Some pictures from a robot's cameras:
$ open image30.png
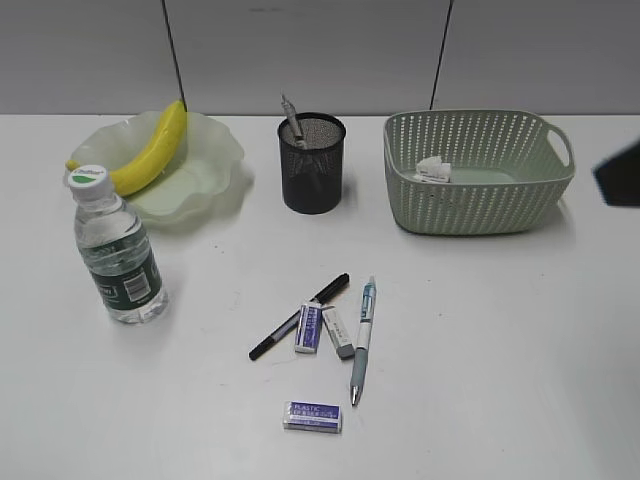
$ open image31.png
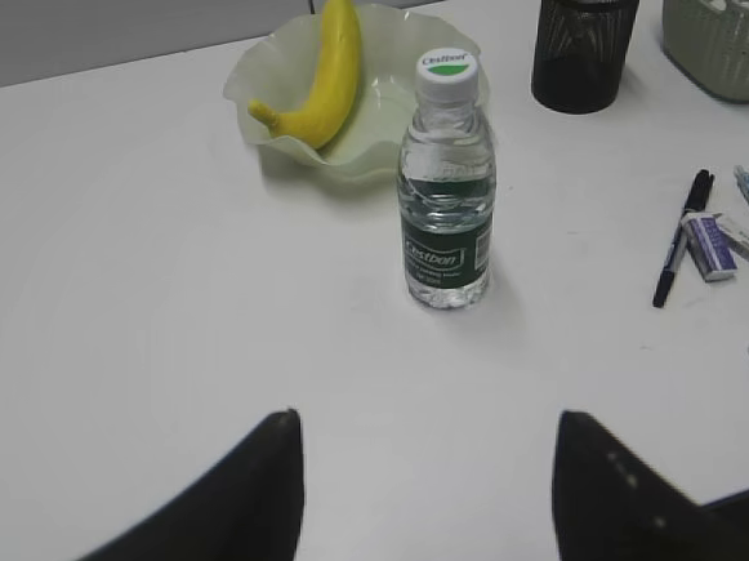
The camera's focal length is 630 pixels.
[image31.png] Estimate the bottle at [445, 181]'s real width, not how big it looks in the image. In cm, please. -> The bottle at [445, 181]: about 5.6 cm.
